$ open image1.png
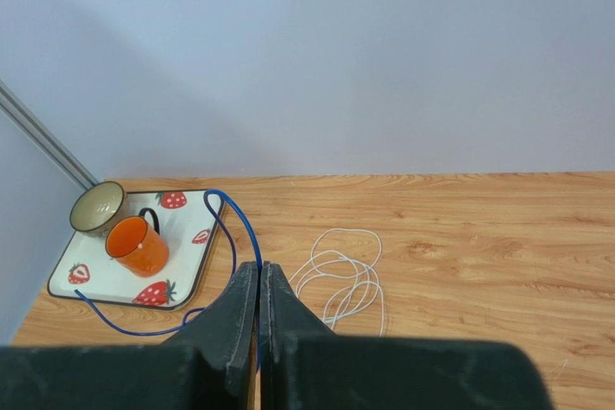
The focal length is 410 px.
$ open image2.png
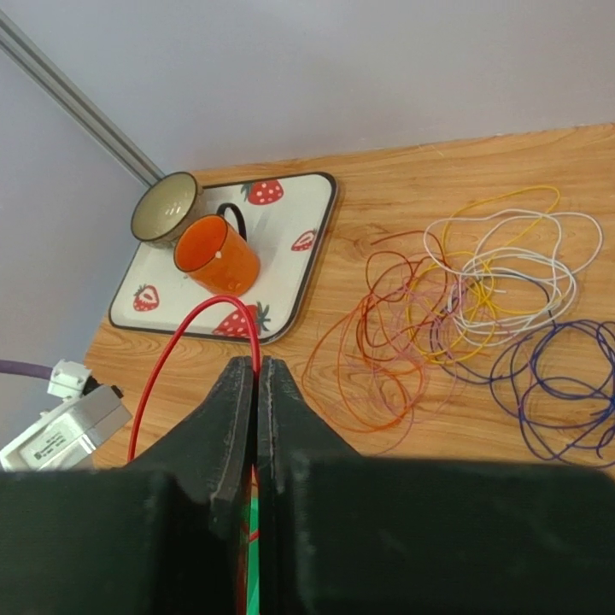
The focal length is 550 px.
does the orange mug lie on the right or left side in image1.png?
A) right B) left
B) left
